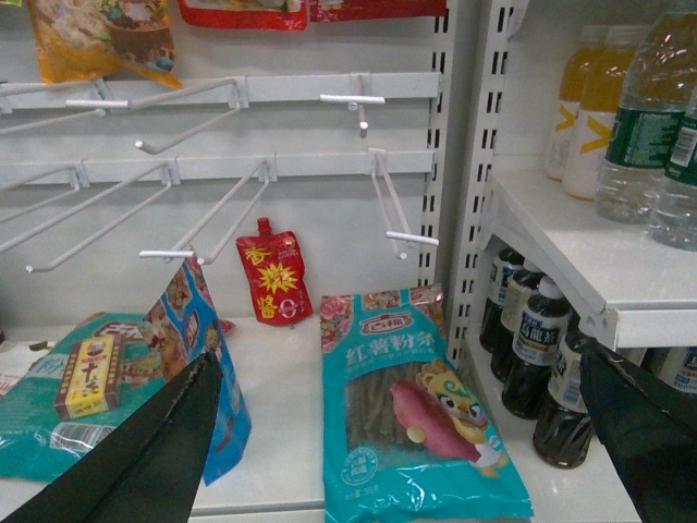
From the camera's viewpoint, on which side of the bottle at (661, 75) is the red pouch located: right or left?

left

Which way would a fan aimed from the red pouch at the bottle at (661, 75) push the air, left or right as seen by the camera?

right

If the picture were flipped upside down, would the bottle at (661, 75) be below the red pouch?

yes

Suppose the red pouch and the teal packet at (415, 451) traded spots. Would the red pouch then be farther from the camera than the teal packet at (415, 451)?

no

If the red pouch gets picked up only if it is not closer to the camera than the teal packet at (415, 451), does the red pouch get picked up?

yes

